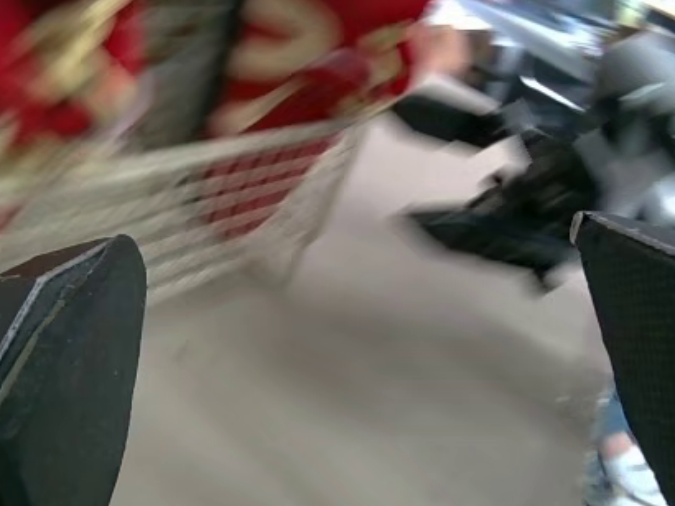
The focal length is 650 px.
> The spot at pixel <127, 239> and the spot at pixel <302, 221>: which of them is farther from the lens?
Of the spot at pixel <127, 239> and the spot at pixel <302, 221>, the one with the larger depth is the spot at pixel <302, 221>.
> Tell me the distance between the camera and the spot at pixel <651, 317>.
The camera depth at the spot at pixel <651, 317> is 3 inches.
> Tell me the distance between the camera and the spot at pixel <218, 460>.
The spot at pixel <218, 460> appears at a camera distance of 9 inches.
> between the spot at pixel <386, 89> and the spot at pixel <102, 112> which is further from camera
Comparing the spot at pixel <102, 112> and the spot at pixel <386, 89>, the more distant object is the spot at pixel <386, 89>.
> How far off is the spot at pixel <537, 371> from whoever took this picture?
The depth of the spot at pixel <537, 371> is 13 inches.
